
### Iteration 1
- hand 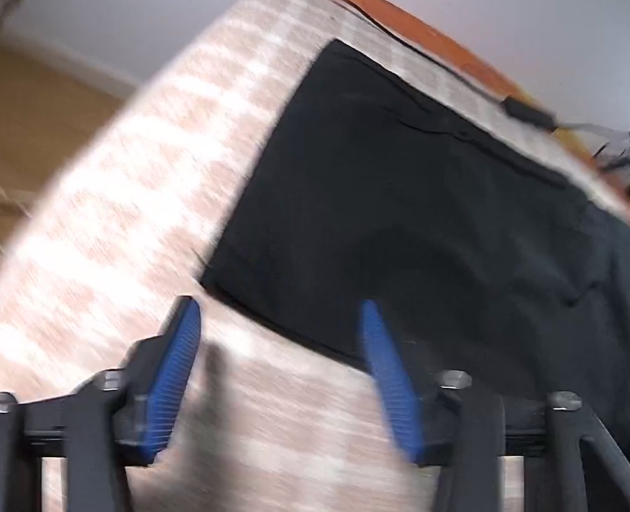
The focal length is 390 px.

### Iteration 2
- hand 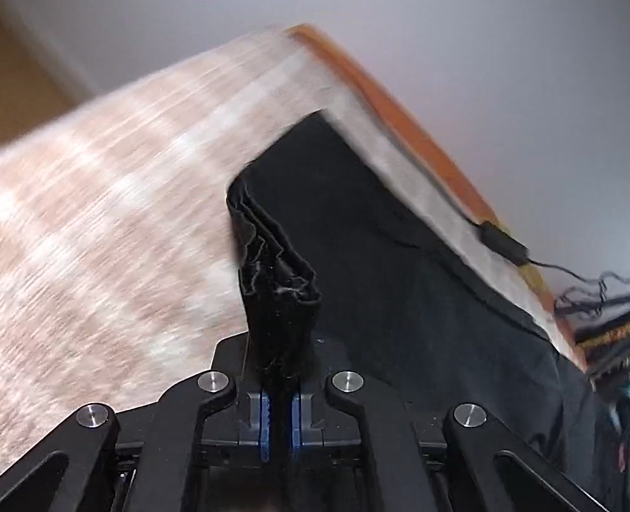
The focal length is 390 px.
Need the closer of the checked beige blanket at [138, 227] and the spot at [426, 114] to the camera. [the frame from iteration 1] the checked beige blanket at [138, 227]
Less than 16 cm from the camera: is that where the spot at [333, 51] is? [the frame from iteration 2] no
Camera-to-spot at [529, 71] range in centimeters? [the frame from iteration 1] 38.6 cm
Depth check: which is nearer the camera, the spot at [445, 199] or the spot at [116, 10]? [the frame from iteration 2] the spot at [445, 199]
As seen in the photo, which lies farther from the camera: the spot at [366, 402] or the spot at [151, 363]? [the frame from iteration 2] the spot at [151, 363]
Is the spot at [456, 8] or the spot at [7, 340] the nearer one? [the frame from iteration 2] the spot at [7, 340]
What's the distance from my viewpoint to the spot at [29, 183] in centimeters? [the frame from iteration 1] 43.5 cm
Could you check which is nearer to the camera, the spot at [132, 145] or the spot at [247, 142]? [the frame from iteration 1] the spot at [132, 145]
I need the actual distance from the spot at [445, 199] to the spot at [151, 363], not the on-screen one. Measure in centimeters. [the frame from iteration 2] 27.3 cm
